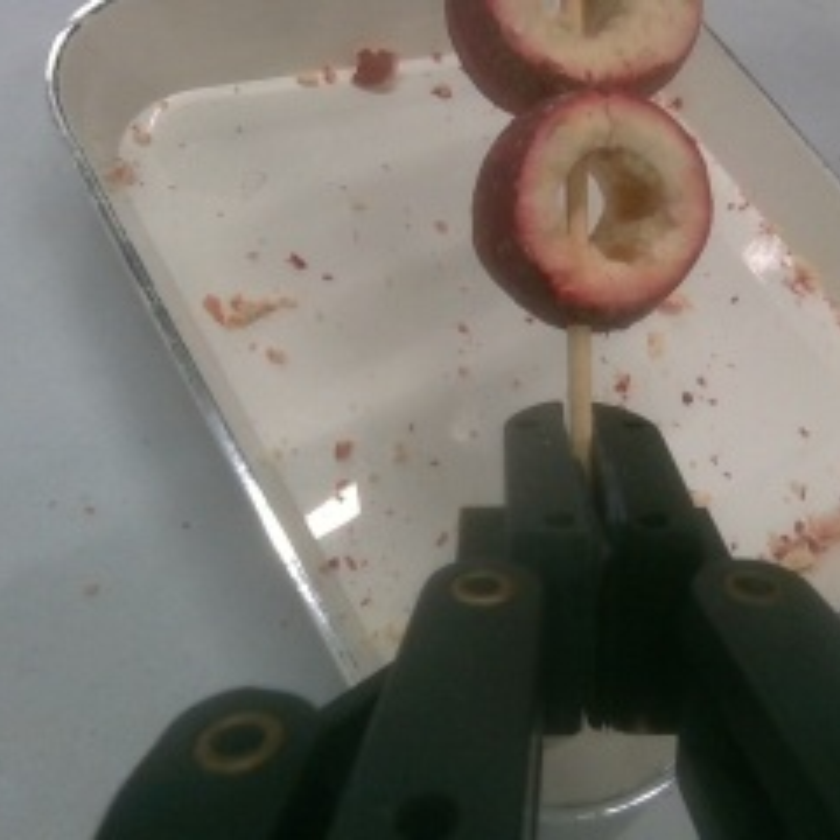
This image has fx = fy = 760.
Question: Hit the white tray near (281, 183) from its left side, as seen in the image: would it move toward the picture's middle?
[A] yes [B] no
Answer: A

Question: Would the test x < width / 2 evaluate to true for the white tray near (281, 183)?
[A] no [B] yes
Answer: B

